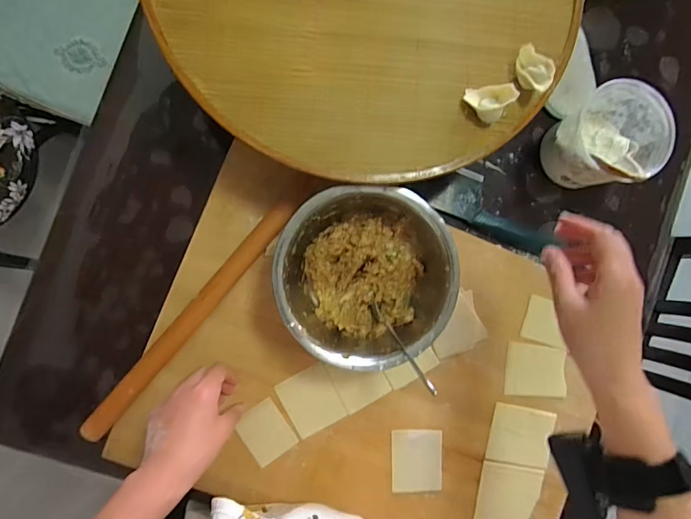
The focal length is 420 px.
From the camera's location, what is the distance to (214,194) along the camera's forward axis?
50.8cm

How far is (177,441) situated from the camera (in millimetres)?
396

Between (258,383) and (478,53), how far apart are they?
1.462 feet

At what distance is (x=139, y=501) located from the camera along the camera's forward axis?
1.145 feet

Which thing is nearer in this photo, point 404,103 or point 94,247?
point 404,103

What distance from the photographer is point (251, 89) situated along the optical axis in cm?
41.7

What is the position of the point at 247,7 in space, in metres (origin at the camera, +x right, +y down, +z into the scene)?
(-0.098, -0.251, 0.419)

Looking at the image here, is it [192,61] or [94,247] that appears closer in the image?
[192,61]

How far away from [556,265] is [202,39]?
39.4 centimetres

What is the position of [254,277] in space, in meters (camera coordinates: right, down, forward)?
(-0.111, 0.022, 0.513)

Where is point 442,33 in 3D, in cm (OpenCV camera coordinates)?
(10.0, -23.4, 43.6)

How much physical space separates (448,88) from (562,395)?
16.42 inches

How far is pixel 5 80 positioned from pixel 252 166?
66.7 centimetres

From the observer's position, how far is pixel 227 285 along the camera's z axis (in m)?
0.50

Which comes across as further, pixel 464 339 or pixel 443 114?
pixel 464 339

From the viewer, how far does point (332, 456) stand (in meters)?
0.53

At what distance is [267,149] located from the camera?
16.32 inches

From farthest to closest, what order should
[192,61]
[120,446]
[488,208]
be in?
[488,208], [120,446], [192,61]

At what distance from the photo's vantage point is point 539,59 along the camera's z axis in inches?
16.81

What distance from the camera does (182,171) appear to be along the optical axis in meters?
0.54

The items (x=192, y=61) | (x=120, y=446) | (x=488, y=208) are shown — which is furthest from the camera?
(x=488, y=208)

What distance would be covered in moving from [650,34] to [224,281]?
68.5 centimetres

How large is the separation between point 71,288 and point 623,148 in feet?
2.31
